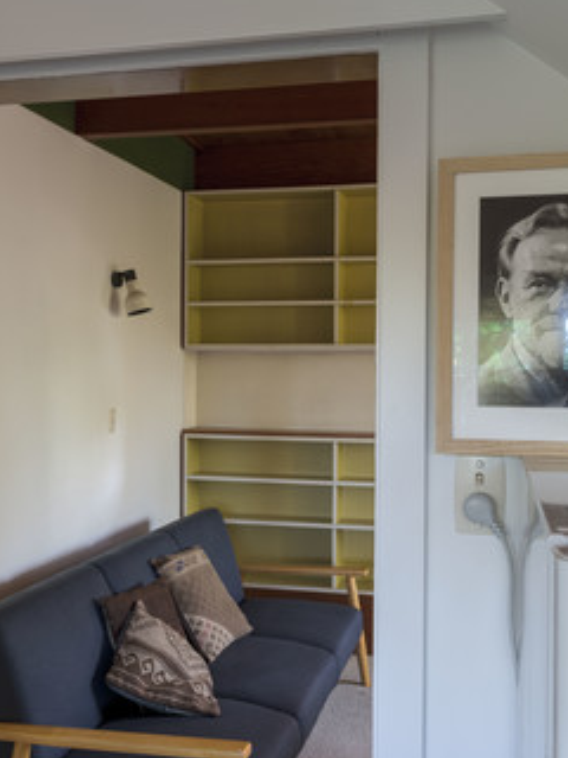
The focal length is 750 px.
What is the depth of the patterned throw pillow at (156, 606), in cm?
270.5
